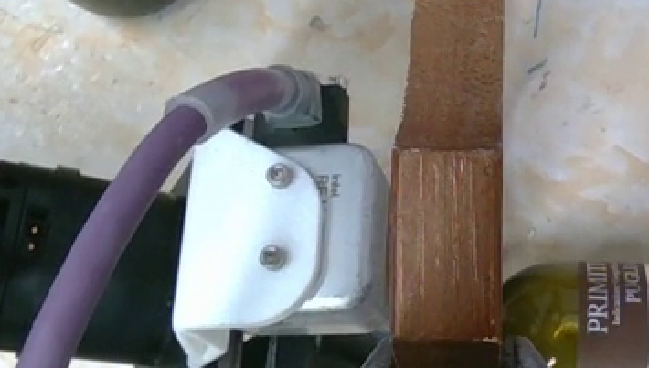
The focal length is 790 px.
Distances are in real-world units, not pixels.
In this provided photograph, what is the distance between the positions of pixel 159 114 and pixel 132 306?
16.7 cm

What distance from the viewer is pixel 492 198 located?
0.107 meters

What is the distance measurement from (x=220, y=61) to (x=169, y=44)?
25mm

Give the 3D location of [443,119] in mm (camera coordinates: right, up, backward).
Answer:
(18, 9, -117)

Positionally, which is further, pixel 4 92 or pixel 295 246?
pixel 4 92

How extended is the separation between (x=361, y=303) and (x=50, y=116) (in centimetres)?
26.5

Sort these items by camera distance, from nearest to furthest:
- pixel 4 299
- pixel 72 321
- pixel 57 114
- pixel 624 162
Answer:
pixel 72 321 < pixel 4 299 < pixel 624 162 < pixel 57 114

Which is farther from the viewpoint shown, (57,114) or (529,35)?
(57,114)

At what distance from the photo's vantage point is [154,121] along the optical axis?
393 mm

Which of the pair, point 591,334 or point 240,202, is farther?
point 591,334

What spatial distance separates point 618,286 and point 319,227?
0.159 meters

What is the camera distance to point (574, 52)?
0.360m

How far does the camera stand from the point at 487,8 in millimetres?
127

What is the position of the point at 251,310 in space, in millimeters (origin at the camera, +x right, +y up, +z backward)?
(-15, -28, -180)

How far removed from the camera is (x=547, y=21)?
36.3 cm

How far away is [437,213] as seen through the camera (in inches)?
4.24

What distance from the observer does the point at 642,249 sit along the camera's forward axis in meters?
0.348

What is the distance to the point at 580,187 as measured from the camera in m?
0.355

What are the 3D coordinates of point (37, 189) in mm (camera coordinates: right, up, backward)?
(-80, -2, -247)

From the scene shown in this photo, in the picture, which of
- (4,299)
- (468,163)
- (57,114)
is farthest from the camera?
(57,114)

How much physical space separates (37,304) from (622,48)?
266 millimetres

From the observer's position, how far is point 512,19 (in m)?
0.366

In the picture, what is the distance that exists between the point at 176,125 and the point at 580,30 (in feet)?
0.846
